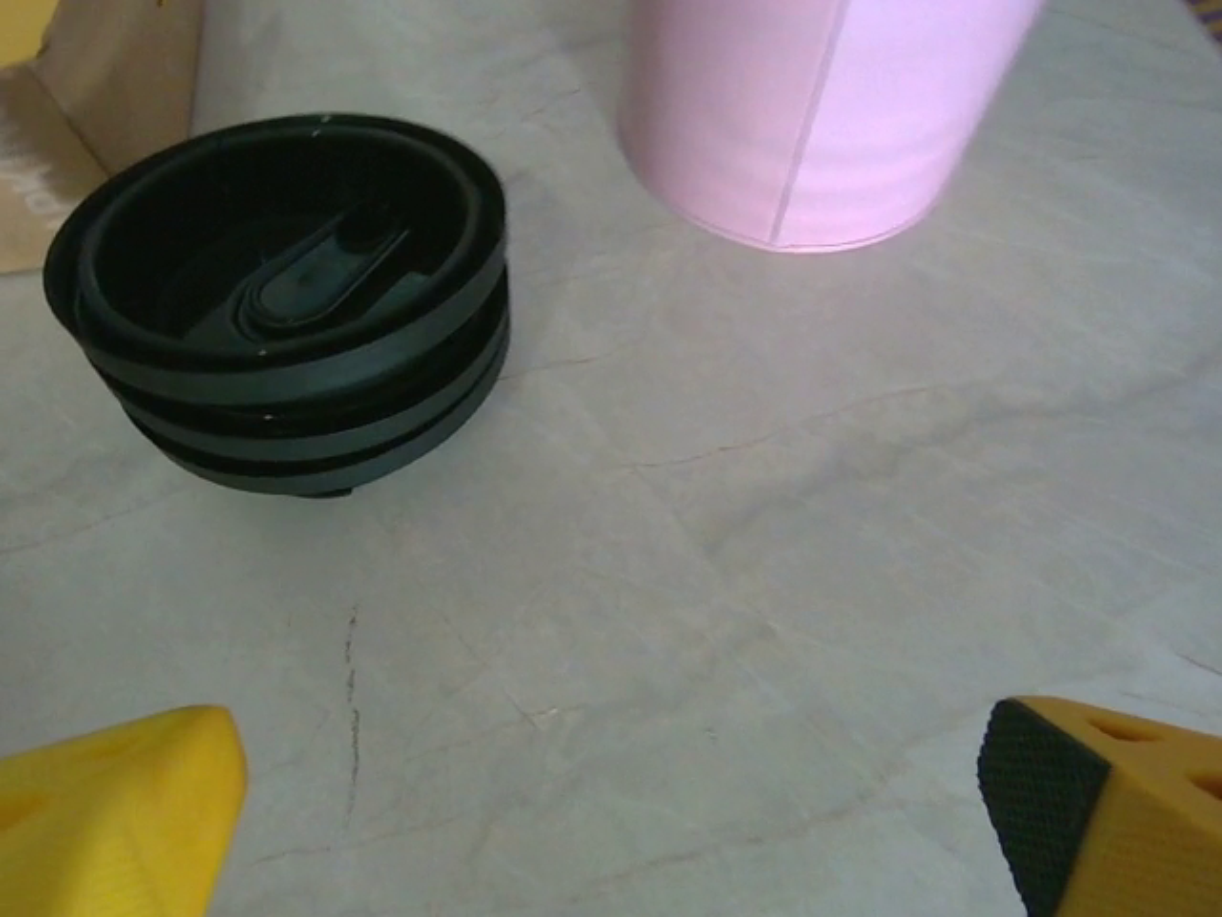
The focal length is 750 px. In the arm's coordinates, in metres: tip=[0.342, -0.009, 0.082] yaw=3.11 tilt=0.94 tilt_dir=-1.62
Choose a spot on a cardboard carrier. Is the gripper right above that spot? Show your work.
Cardboard carrier: pixel (96, 71)
Where the gripper would land: (605, 787)
Gap right in the picture: about -0.122 m
Gap up in the picture: about 0.154 m
Picture right, in the arm's axes = (cos(yaw), sin(yaw)) = (cos(3.11), sin(3.11)) = (-1.000, 0.032)
Picture up, in the arm's axes = (-sin(yaw), cos(yaw)) = (-0.032, -1.000)
Move = gap right * picture right + gap up * picture up = -0.122 * (-1.000, 0.032) + 0.154 * (-0.032, -1.000) = (0.117, -0.158) m
Target = tip + move = (0.342, -0.009) + (0.117, -0.158) = (0.459, -0.167) m
Distance to move = sqrt(0.117^2 + (-0.158)^2) = 0.197 m
Lined up (within 0.02 m)? 0.197 >= 0.02, so no
